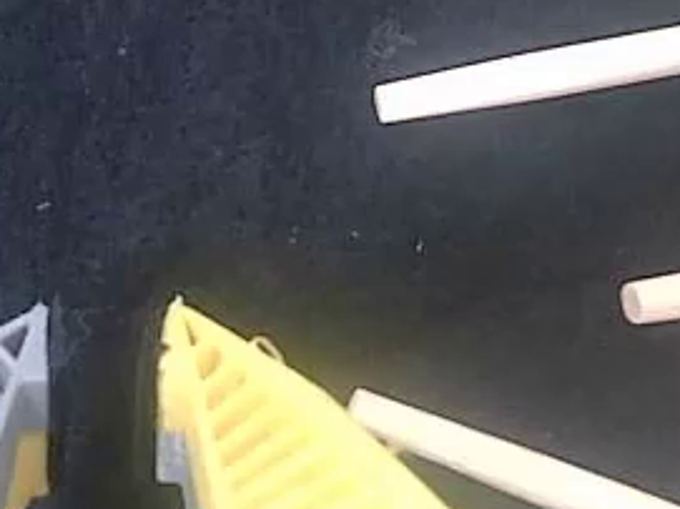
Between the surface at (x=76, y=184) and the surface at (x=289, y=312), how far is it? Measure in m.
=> 0.029 m
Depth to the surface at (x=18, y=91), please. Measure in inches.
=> 5.2 in
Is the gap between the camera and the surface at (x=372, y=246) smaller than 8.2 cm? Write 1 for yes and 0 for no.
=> 0
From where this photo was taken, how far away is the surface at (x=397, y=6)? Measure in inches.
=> 5.4 in
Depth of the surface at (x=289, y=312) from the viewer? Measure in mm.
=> 136 mm
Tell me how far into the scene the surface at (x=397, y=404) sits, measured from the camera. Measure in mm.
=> 137 mm
